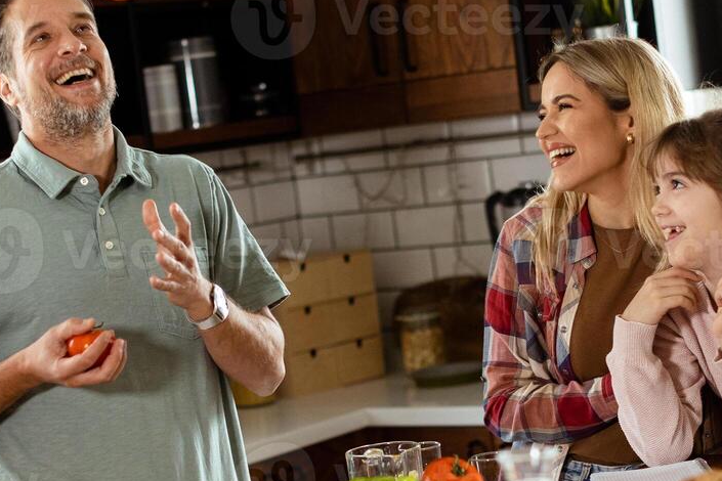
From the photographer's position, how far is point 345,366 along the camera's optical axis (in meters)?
4.39

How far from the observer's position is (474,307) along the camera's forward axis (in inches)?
169

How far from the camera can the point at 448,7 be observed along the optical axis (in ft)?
13.5

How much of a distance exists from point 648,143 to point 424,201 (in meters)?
2.03

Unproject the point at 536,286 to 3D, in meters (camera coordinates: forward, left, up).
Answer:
(2.48, -0.28, -0.07)

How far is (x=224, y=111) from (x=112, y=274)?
186 cm

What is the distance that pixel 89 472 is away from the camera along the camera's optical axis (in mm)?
2317

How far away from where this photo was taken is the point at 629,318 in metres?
2.18

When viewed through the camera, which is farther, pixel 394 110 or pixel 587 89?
pixel 394 110

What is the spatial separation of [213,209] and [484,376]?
0.52m

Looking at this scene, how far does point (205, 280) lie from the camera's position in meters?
2.21

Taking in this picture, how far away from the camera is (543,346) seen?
2.49m

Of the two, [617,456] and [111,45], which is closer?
[617,456]

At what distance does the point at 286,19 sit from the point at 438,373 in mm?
1108

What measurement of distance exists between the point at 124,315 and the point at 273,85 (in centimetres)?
212

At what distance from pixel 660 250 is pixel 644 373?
351mm

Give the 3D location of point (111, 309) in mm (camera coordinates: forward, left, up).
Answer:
(2359, 384, -106)

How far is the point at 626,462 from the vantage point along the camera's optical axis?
2.35m

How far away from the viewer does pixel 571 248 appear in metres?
2.48

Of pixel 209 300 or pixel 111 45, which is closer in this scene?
pixel 209 300

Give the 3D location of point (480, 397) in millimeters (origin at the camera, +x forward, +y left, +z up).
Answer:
(3826, -298, -391)
